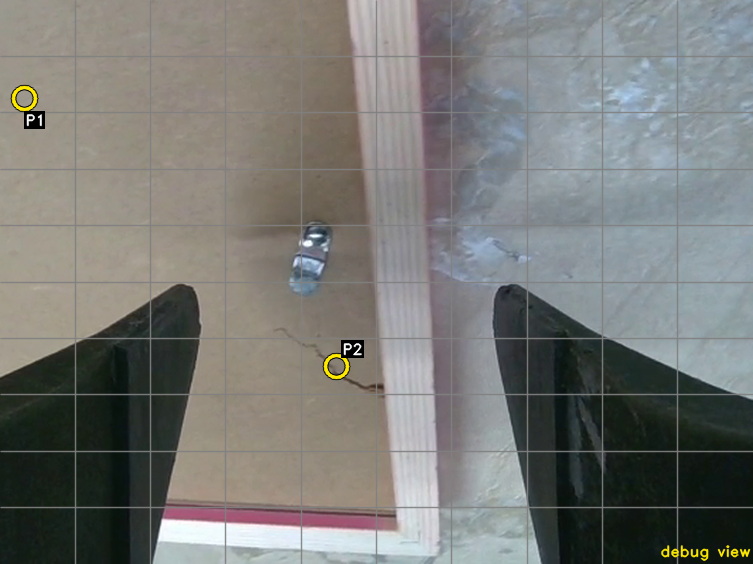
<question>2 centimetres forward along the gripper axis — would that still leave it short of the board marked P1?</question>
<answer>Yes</answer>
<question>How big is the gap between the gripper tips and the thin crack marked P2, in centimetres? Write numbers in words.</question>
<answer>Five centimetres</answer>
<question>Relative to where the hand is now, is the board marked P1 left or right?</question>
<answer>Left</answer>
